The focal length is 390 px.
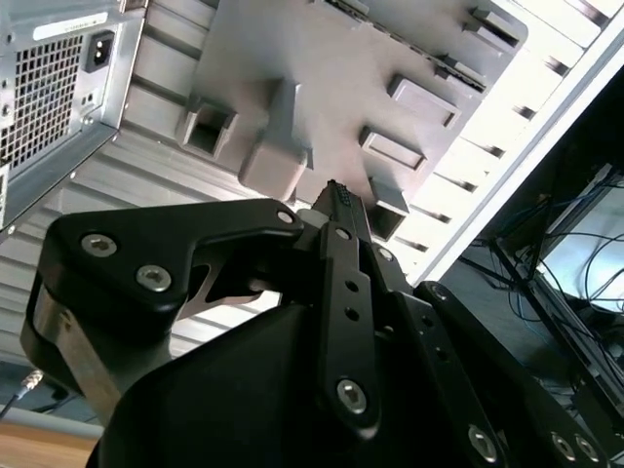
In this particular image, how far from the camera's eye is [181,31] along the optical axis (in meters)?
0.289

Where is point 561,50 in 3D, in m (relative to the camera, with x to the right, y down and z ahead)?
(0.199, -0.144, 0.303)

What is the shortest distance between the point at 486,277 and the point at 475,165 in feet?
4.240

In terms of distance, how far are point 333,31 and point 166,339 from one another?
0.272 m

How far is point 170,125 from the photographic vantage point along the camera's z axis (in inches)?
12.90

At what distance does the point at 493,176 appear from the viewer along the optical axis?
1.197 feet

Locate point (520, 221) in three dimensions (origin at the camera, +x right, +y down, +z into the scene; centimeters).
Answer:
(71.4, -3.1, 130.9)

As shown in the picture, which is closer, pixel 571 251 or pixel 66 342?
pixel 66 342

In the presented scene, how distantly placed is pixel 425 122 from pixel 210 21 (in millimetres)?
188

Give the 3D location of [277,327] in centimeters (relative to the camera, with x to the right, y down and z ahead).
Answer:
(-0.7, 2.1, 8.3)

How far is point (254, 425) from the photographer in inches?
2.40

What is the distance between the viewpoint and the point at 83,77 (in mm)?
251

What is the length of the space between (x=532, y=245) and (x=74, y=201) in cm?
137.1

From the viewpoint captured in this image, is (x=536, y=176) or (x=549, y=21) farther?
(x=536, y=176)

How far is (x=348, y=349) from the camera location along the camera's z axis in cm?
7.5

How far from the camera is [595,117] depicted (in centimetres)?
113.5

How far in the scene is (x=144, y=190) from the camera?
1.183ft

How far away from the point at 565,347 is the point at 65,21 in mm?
1137

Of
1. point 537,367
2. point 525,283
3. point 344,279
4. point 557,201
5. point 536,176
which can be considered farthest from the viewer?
point 537,367

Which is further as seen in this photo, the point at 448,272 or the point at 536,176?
the point at 448,272

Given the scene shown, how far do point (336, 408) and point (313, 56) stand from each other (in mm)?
284

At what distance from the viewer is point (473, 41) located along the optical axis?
291 mm

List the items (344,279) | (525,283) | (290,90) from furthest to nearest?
(525,283) > (290,90) > (344,279)
